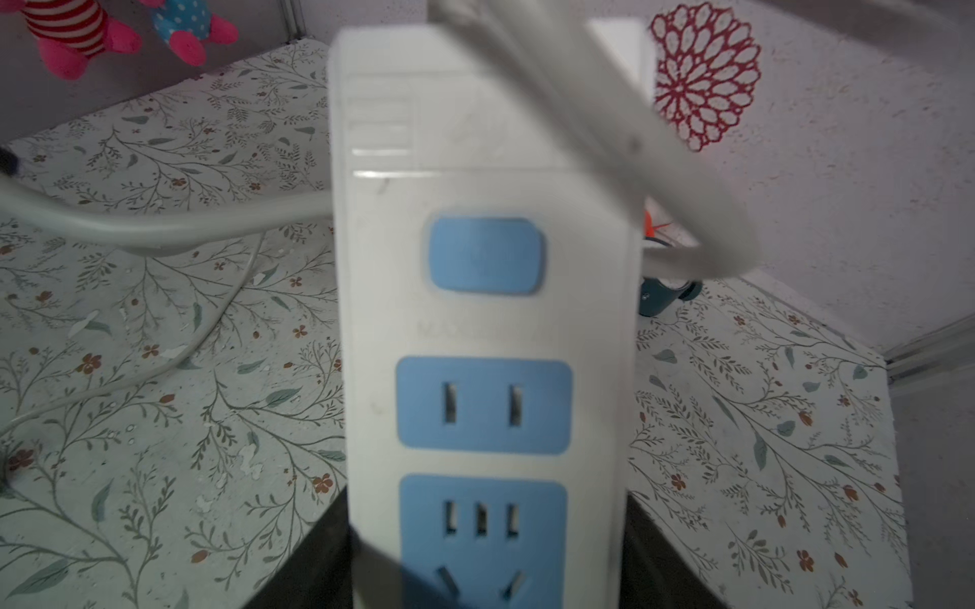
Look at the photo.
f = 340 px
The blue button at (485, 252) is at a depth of 2.3 in.
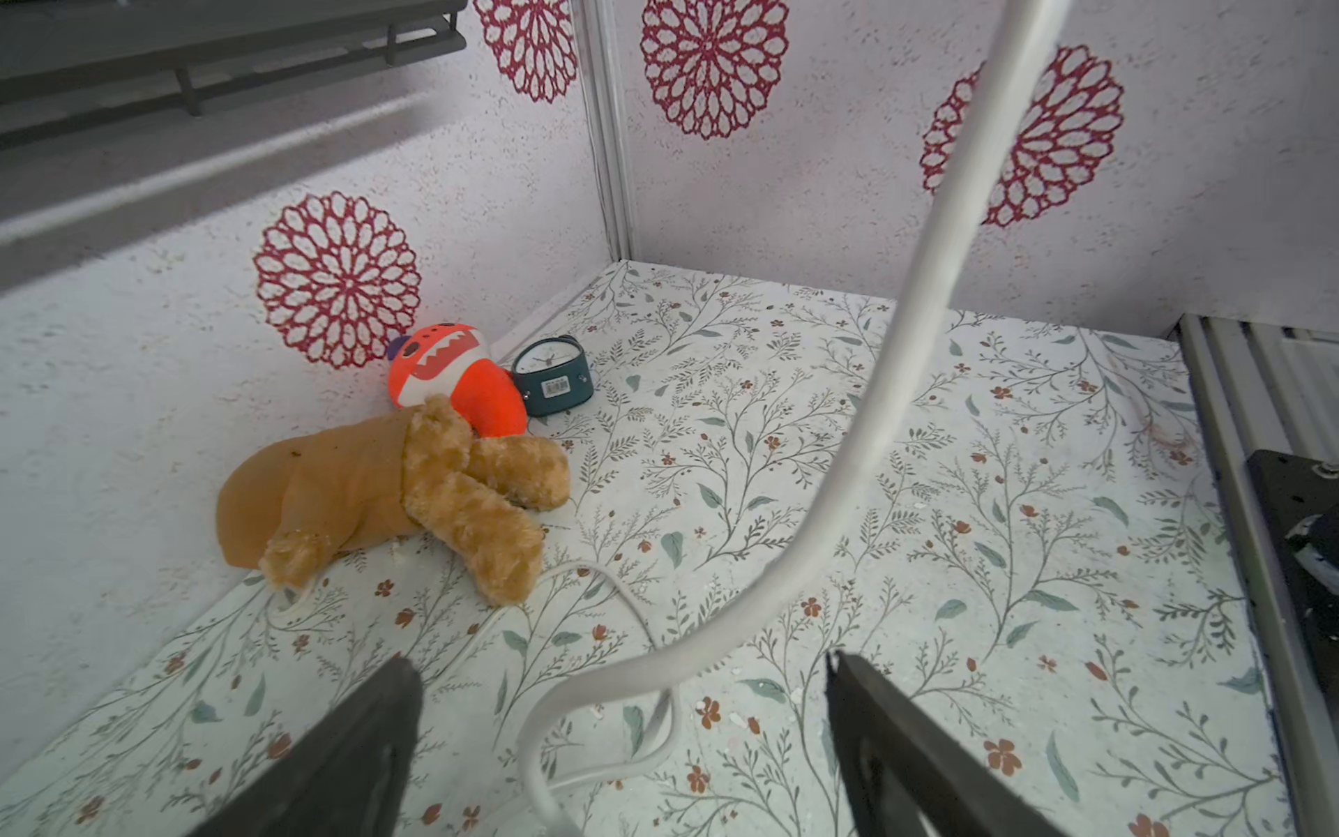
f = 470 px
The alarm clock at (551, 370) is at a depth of 20.5 in.
